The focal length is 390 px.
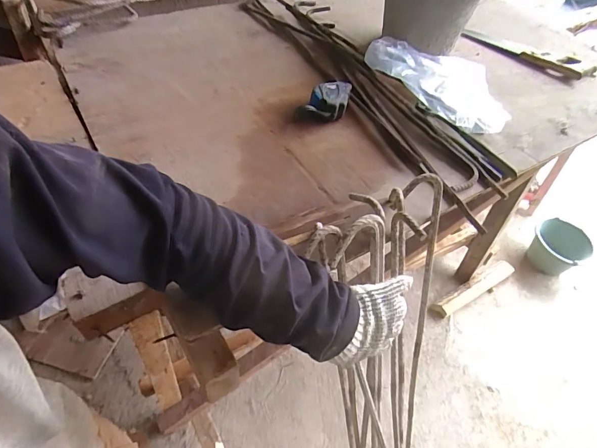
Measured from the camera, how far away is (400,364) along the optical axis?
648 mm

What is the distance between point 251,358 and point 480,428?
2.672 feet

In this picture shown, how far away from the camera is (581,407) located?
1349 millimetres

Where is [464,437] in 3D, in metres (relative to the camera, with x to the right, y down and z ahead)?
(0.527, 0.679, 1.252)

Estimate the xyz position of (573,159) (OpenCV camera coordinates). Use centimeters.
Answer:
(125.8, -29.9, 175.0)

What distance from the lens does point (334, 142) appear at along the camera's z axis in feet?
2.131

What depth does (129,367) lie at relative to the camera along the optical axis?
1285 millimetres

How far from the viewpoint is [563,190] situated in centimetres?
180.7

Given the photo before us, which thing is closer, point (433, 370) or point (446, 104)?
point (446, 104)

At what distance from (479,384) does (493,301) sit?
35.8 cm

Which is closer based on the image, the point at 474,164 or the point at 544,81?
the point at 474,164

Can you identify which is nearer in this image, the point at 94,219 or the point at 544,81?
the point at 94,219

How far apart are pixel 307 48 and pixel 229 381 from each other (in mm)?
678

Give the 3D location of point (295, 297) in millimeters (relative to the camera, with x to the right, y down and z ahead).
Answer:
(-2, 73, 390)

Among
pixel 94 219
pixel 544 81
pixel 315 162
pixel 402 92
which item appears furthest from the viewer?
pixel 544 81

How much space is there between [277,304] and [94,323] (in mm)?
223

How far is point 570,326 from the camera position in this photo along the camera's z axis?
154.9cm

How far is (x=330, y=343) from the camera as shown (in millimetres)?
402

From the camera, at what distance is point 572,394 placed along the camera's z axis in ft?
4.526

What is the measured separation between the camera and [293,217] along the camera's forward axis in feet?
1.737

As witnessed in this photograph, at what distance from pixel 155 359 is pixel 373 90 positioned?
2.218ft

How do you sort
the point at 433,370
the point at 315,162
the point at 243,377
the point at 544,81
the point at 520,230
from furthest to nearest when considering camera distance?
the point at 520,230
the point at 433,370
the point at 243,377
the point at 544,81
the point at 315,162

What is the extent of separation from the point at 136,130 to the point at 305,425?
3.410ft
